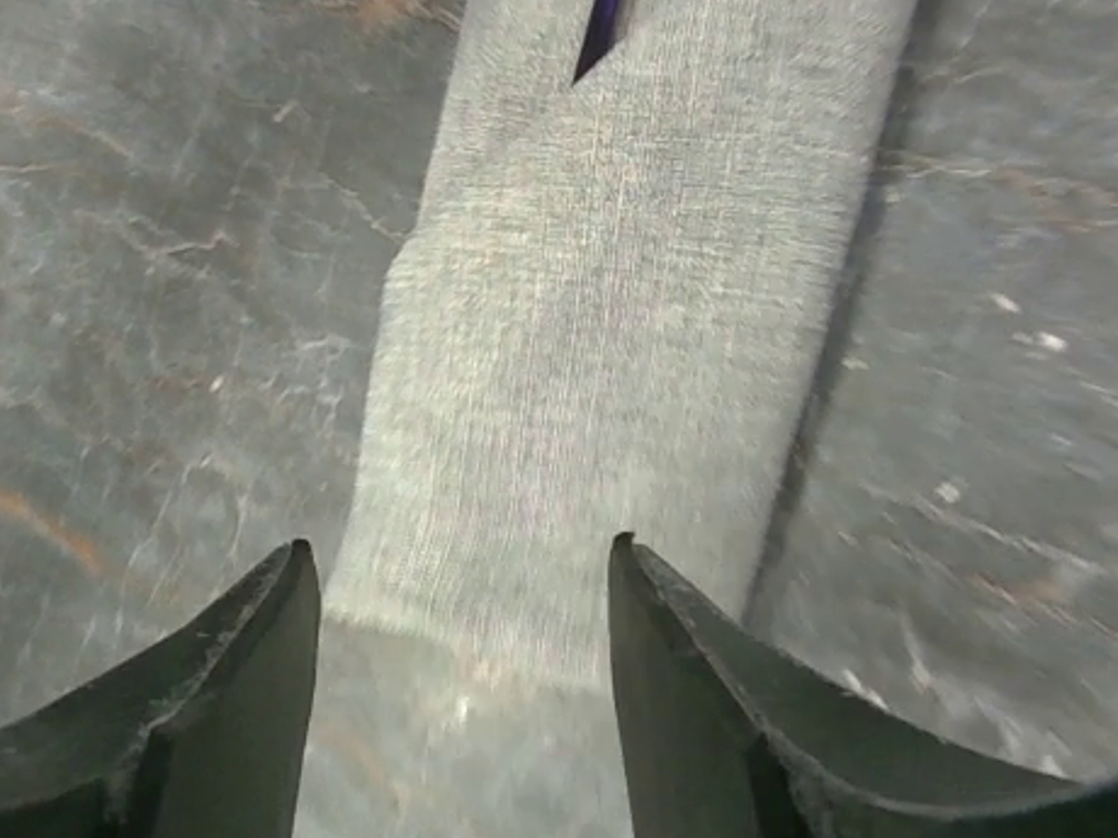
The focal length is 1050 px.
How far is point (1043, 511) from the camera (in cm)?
19.0
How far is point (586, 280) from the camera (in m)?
0.206
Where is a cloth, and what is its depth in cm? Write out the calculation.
Location: (618, 261)
Edge pixels: (369, 381), (779, 485)
Apparent span = sqrt((779 - 369)**2 + (485 - 381)**2) = 423 px
True span ~ 8.7 cm
Distance from the camera = focal length * true span / apparent span = 1050 * 8.7 / 423 = 21.6 cm
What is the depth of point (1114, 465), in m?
0.185
